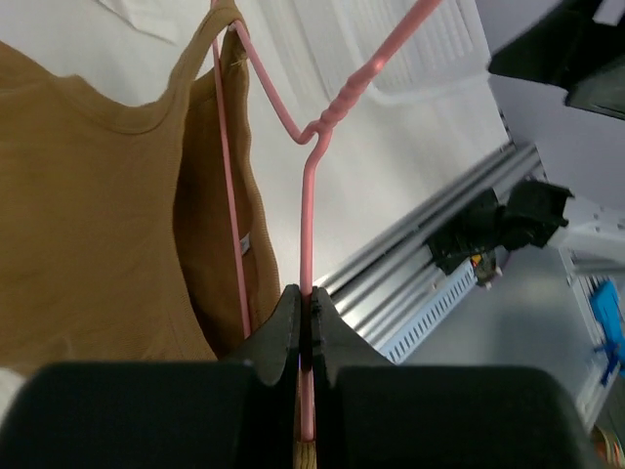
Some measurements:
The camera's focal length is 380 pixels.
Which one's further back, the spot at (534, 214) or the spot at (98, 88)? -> spot at (534, 214)
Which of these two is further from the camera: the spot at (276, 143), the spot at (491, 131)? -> spot at (491, 131)
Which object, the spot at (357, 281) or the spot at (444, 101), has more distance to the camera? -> spot at (444, 101)
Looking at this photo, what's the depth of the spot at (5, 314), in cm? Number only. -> 30.1
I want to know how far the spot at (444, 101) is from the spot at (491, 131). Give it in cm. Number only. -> 13.6
